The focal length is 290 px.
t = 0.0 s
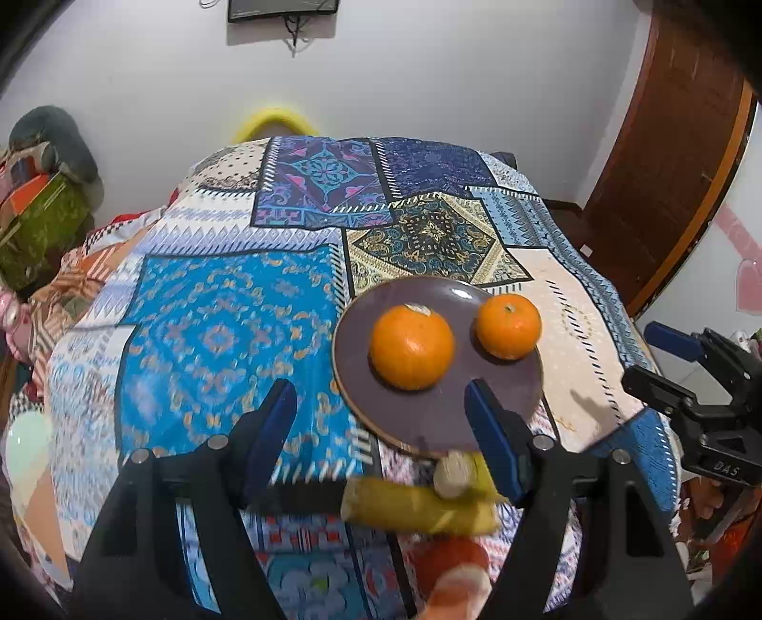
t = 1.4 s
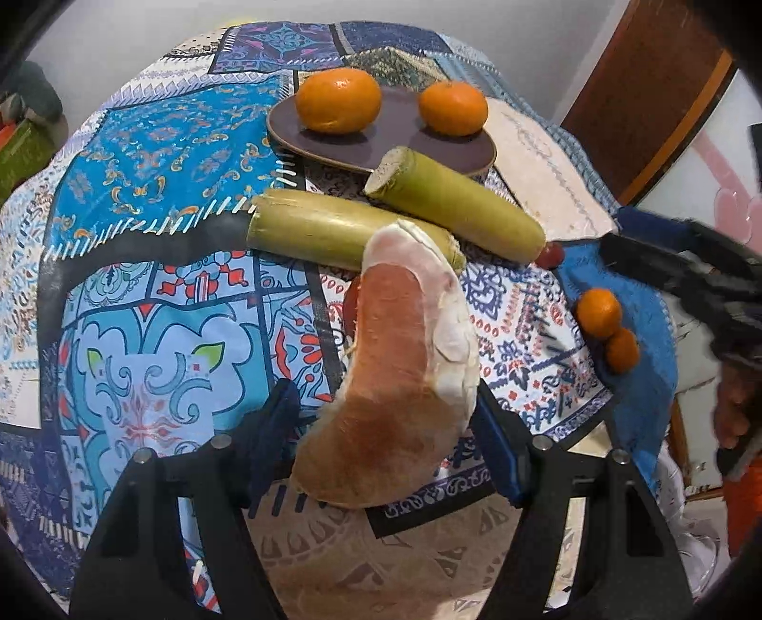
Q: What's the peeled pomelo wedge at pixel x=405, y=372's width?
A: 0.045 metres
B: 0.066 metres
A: A: 0.045 metres
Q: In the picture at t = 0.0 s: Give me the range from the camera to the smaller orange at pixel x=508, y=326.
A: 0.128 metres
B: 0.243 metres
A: B: 0.243 metres
